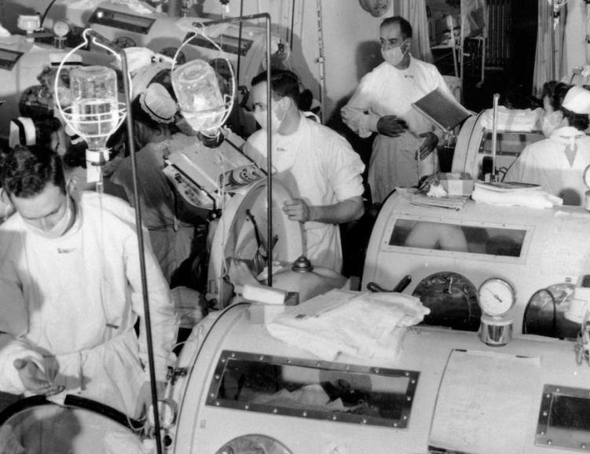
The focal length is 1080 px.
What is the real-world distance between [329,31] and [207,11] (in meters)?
1.26

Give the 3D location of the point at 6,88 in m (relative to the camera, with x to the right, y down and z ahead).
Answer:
(-1.90, -0.91, 7.24)

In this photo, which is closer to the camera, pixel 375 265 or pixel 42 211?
pixel 42 211

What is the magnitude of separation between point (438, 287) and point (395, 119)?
2.40 metres

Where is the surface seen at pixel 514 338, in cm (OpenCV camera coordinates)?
(68, 35, 333)

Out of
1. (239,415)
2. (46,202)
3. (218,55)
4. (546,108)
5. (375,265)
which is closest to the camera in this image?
(239,415)

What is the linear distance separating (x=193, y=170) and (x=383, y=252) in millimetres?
953

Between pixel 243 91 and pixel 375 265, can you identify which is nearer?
pixel 375 265

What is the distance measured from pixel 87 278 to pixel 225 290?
2.45 ft

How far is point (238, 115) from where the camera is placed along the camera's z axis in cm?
836

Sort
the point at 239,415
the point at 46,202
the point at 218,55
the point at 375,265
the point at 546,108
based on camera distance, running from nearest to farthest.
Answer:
the point at 239,415
the point at 46,202
the point at 375,265
the point at 546,108
the point at 218,55

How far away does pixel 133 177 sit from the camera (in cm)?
301

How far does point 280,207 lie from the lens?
186 inches

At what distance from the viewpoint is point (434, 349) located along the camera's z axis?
3217mm

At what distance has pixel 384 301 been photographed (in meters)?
3.40

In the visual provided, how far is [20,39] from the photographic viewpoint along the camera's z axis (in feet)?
25.1

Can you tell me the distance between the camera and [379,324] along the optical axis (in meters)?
3.25

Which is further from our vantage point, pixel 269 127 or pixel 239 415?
pixel 269 127

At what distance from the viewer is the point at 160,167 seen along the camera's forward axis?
559cm

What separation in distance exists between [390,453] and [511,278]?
5.32 ft

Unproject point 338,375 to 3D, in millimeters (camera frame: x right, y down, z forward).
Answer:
(135, 454, 3310)

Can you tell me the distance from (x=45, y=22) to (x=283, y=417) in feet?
21.8

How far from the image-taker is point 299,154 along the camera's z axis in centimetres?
523
